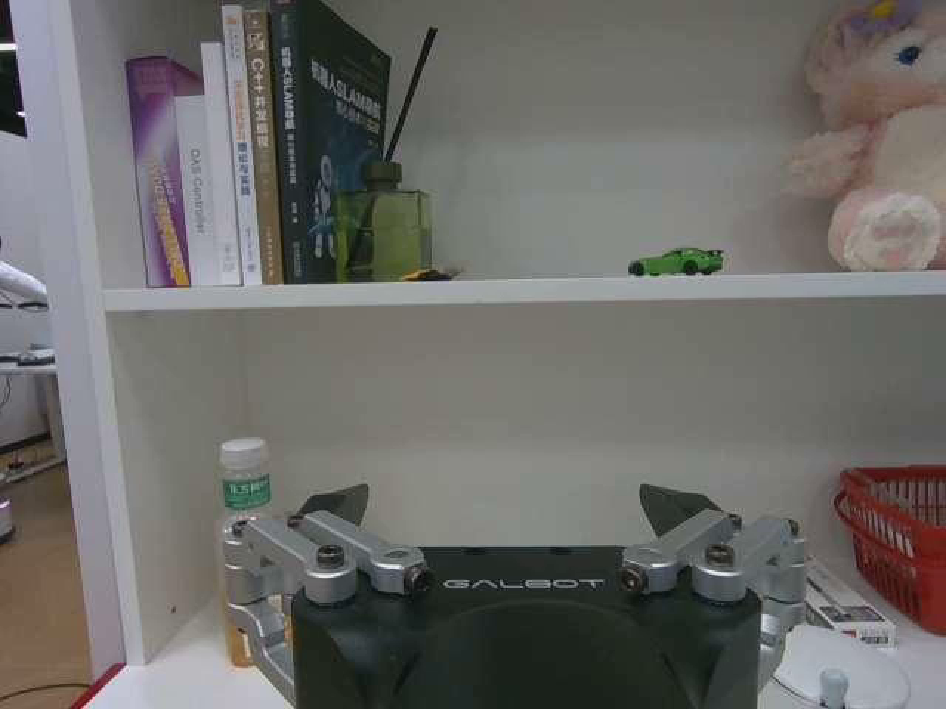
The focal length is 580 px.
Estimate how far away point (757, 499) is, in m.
0.702
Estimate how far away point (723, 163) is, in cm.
65.1
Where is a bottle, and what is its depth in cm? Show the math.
Pixel: (382, 229)
Opposite edges: (337, 223), (429, 221)
Size in the image = √((429 − 337)² + (223 − 221)²) = 92 px
Physical size ≈ 9.1 cm
Depth = focal length × physical size ÷ size in the image = 580 × 9.1 ÷ 92 = 57.4 cm
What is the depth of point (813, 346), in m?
0.672
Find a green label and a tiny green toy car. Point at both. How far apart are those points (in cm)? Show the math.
Green label: at (241, 494), depth ≈ 51.6 cm
Tiny green toy car: at (691, 262), depth ≈ 49.2 cm
Difference across the image ≈ 44.0 cm
Depth difference = 51.6 − 49.2 = 2.4 cm
Straight-line distance = √(difference across the image² + depth difference²) = √(44.0² + 2.4²) = 44.1 cm
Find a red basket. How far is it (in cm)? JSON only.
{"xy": [892, 508], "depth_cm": 56.5}
